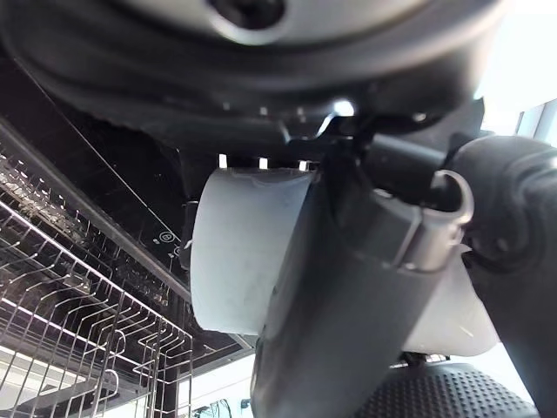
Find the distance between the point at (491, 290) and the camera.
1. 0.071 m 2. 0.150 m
1

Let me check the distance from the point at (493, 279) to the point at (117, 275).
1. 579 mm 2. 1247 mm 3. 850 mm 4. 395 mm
4

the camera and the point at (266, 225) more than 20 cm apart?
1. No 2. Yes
1

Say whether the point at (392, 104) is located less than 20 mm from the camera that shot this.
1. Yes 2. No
2

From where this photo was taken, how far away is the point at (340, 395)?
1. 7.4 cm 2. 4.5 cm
1

